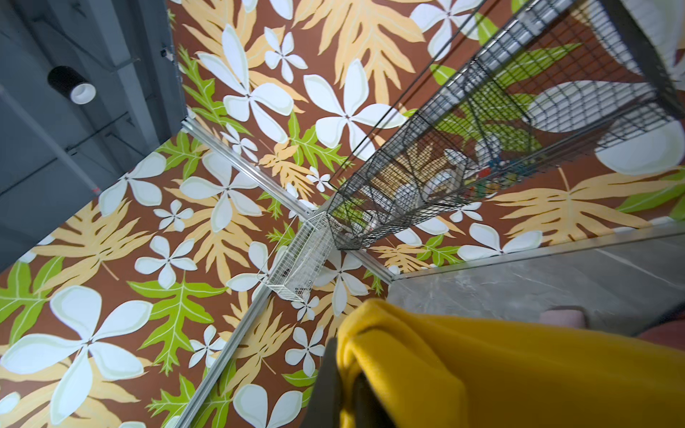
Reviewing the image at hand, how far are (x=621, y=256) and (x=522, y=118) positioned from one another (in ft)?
0.914

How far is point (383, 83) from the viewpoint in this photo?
1.427 ft

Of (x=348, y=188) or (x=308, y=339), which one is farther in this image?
(x=308, y=339)

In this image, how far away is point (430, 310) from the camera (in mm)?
696

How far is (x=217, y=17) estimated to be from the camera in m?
0.484

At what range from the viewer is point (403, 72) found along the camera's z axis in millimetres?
405

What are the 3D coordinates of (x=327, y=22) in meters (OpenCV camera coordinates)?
(-0.025, -0.297, 0.401)

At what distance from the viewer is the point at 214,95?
675mm

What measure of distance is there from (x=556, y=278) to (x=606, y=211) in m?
0.139

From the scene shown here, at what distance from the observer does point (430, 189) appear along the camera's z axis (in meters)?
0.535

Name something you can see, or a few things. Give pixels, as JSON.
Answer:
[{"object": "bare industrial ceiling", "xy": [73, 110]}]

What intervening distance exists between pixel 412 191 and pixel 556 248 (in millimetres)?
317

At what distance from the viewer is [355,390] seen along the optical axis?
0.220 feet

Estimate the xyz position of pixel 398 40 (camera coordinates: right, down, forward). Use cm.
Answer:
(8.7, -25.2, 37.4)

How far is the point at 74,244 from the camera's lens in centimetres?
63.0

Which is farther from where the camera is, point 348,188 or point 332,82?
point 348,188

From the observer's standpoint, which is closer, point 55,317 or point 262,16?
point 262,16

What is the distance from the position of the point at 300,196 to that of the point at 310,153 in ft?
0.801
